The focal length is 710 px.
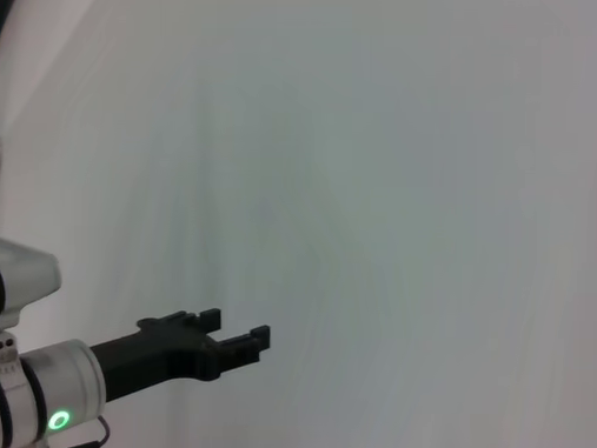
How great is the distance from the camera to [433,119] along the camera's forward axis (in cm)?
63.5

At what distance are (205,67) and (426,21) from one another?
1.355ft

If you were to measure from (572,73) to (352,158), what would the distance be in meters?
0.231

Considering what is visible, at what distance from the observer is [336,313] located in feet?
2.254

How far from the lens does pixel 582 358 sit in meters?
0.493

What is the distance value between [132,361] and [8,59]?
6.550 feet

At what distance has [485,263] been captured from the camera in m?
0.566

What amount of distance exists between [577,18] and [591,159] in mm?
111

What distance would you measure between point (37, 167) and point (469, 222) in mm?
1291

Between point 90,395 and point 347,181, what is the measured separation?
38.9 centimetres

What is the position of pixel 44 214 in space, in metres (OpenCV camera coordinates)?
(-0.546, -0.020, 1.526)

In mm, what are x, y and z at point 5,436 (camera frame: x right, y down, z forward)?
(-148, 107, 355)

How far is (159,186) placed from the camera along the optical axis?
1.054 metres

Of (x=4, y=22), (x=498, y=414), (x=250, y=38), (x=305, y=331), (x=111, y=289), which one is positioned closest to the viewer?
(x=498, y=414)

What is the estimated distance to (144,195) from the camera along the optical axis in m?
1.094

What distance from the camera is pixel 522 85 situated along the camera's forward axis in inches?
22.47

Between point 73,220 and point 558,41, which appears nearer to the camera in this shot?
point 558,41

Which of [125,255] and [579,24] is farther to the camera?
[125,255]

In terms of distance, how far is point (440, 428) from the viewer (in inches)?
22.48

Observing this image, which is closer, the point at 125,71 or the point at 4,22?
the point at 125,71

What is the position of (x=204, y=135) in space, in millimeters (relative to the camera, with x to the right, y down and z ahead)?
(-127, -119, 963)

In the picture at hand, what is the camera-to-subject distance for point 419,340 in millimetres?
603

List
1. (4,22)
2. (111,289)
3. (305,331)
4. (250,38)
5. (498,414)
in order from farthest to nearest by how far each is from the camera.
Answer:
(4,22) > (111,289) > (250,38) > (305,331) > (498,414)
